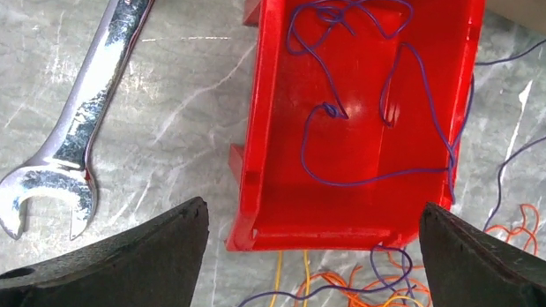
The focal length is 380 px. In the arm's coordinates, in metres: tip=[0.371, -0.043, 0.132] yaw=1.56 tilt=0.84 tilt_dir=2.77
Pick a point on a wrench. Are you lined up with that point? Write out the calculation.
Wrench: pixel (53, 175)
Going straight down, the gripper lands at: (257, 168)
Error right in the picture ≈ -0.116 m
Error up in the picture ≈ 0.002 m
Picture right, in the arm's axes = (cos(yaw), sin(yaw)) = (cos(1.56), sin(1.56)) = (0.011, 1.000)
Picture up, in the arm's axes = (-sin(yaw), cos(yaw)) = (-1.000, 0.011)
Move = error right · picture right + error up · picture up = -0.116 · (0.011, 1.000) + 0.002 · (-1.000, 0.011) = (-0.003, -0.116) m
Target = tip + move = (0.371, -0.043) + (-0.003, -0.116) = (0.368, -0.159) m
Distance to move = √((-0.003)² + (-0.116)²) = 0.116 m
Lined up (within 0.02 m)? 0.116 ≥ 0.02, so no
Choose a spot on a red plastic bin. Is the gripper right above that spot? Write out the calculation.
Red plastic bin: pixel (300, 214)
Going straight down, the gripper lands at: (257, 168)
Error right in the picture ≈ 0.023 m
Error up in the picture ≈ -0.029 m
Picture right, in the arm's axes = (cos(yaw), sin(yaw)) = (cos(1.56), sin(1.56)) = (0.011, 1.000)
Picture up, in the arm's axes = (-sin(yaw), cos(yaw)) = (-1.000, 0.011)
Move = error right · picture right + error up · picture up = 0.023 · (0.011, 1.000) + (-0.029) · (-1.000, 0.011) = (0.029, 0.023) m
Target = tip + move = (0.371, -0.043) + (0.029, 0.023) = (0.400, -0.020) m
Distance to move = √(0.029² + 0.023²) = 0.037 m
Lined up (within 0.02 m)? 0.037 ≥ 0.02, so no
